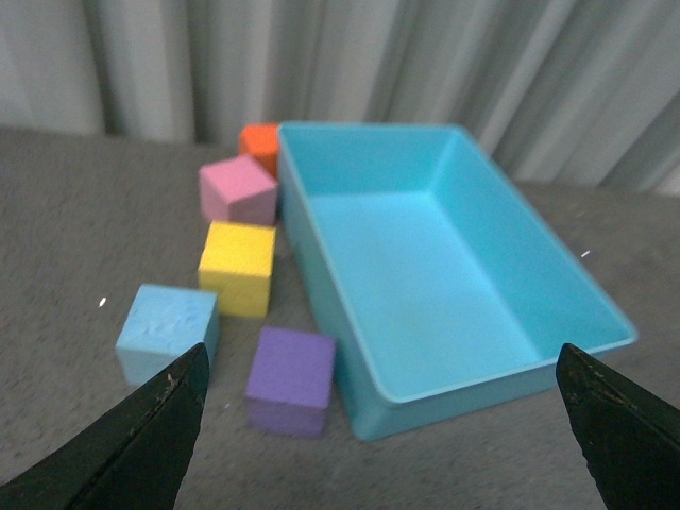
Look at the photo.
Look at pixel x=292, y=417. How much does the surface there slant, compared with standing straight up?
1 deg
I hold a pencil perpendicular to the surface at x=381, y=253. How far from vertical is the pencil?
1 deg
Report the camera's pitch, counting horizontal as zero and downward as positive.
44 deg
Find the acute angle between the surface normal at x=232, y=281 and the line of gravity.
88 deg
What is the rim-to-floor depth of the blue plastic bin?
100 millimetres
